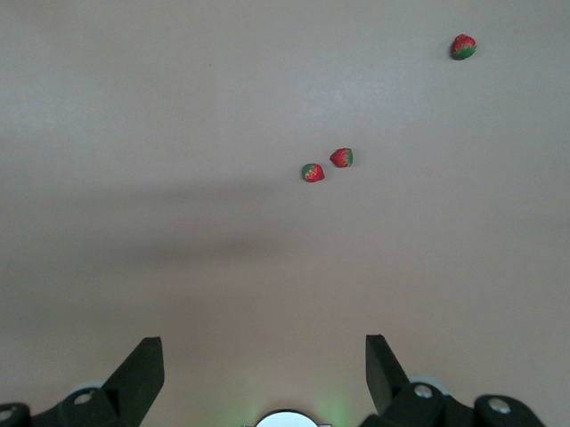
- the strawberry at pixel (464, 48) breadth: 3.4 centimetres.
- camera-to-strawberry at pixel (464, 48) distance: 53.2 centimetres.
